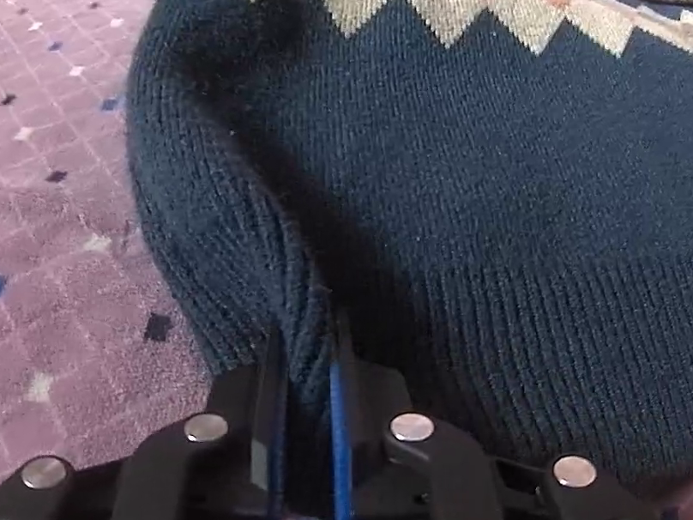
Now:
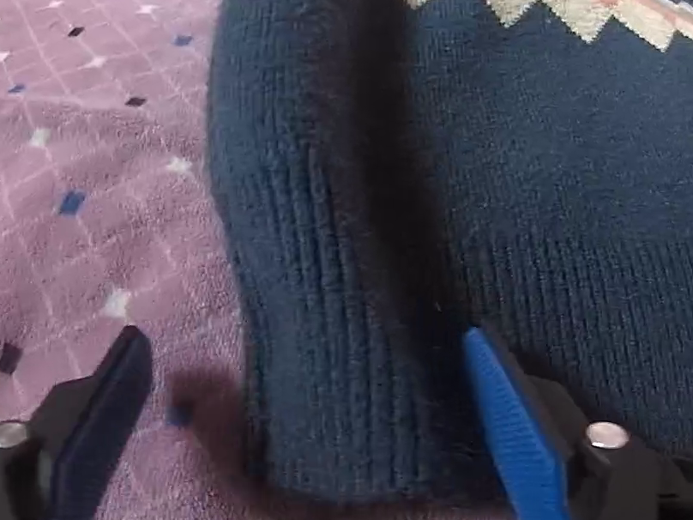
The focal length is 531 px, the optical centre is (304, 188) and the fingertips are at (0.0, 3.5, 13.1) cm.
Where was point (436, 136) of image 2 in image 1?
[368, 173]
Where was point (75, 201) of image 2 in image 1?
out of view
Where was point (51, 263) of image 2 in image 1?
out of view
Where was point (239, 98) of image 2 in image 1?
[164, 157]
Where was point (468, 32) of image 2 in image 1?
[404, 61]
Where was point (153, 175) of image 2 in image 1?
[72, 256]
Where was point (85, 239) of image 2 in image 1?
[8, 324]
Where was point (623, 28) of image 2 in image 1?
[576, 32]
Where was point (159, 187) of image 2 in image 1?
[77, 269]
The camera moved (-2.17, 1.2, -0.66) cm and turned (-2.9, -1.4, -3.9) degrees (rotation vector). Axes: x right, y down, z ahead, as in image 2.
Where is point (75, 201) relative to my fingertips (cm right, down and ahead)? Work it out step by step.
Same point in image 1: out of view, so can't triangulate
Depth by eye: about 15.1 cm
Right of the camera: about -7.0 cm
Down from the camera: about 0.4 cm
Offset = (right, down, depth) - fingertips = (-7.0, 0.4, 15.1) - (0.0, 3.5, 13.1) = (-7.0, -3.1, 2.0) cm
Is that point where the fingertips would close? no
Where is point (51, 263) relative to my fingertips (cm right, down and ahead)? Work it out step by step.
Same point in image 1: out of view, so can't triangulate
Depth by eye: about 13.9 cm
Right of the camera: about -7.2 cm
Down from the camera: about 2.1 cm
Offset = (right, down, depth) - fingertips = (-7.2, 2.1, 13.9) - (0.0, 3.5, 13.1) = (-7.2, -1.4, 0.8) cm
Is that point where the fingertips would close? no
